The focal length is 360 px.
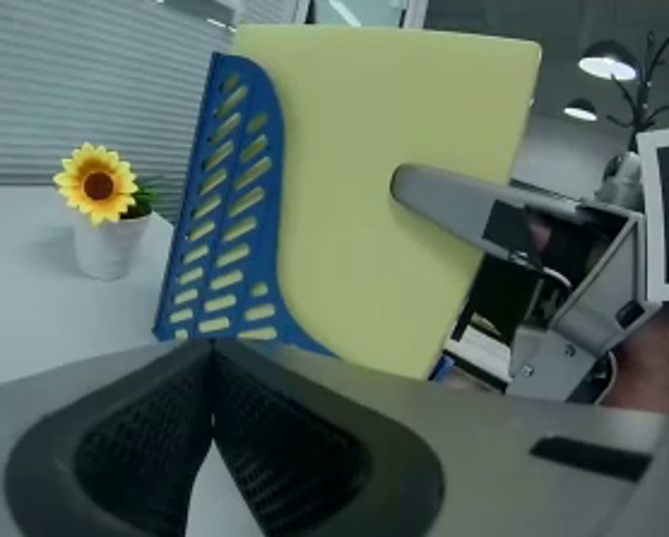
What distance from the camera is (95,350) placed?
323 mm

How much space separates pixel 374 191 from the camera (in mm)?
227

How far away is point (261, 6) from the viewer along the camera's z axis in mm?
835

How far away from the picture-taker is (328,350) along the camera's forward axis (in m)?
0.267

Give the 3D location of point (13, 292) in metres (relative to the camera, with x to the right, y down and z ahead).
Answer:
(-0.355, 0.053, 0.318)

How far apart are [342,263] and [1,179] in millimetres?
705

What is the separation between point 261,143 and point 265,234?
7.0cm

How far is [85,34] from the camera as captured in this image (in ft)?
1.614

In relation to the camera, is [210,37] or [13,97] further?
[210,37]

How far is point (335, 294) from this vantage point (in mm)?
256

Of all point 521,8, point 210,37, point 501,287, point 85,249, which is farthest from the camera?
point 521,8

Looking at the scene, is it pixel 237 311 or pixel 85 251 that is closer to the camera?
pixel 237 311

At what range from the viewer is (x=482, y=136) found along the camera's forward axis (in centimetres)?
19.2

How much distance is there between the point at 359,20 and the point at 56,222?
4.845 ft

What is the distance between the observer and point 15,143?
19.18 inches

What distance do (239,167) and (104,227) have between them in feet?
0.713

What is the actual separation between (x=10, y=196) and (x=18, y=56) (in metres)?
0.274

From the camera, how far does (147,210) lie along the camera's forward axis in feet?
1.383

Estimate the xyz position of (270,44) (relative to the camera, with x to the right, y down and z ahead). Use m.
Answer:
(-0.039, -0.166, 0.236)

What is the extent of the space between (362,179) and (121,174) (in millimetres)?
297

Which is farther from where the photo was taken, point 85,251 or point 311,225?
point 85,251

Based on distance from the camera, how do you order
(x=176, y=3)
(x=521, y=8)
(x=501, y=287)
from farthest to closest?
(x=521, y=8), (x=176, y=3), (x=501, y=287)

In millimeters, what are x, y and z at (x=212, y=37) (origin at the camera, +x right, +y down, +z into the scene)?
(-281, -584, 759)
